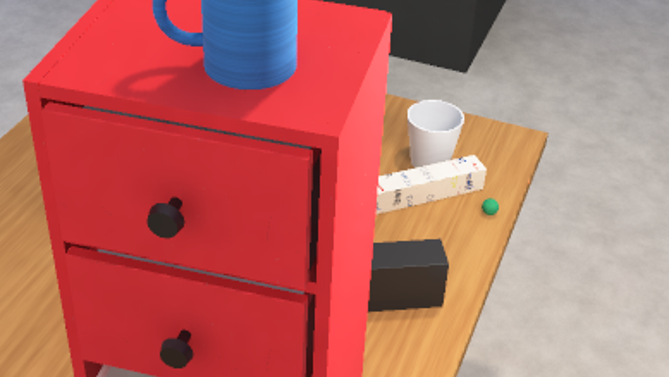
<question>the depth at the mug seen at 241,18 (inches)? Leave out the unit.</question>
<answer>27.9</answer>
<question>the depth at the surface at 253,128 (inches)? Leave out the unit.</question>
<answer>28.3</answer>
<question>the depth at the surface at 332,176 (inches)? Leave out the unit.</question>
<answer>28.6</answer>
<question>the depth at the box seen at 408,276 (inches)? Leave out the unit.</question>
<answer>53.3</answer>
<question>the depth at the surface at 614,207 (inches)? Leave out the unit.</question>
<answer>101.1</answer>
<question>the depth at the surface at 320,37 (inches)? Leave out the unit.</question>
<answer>31.9</answer>
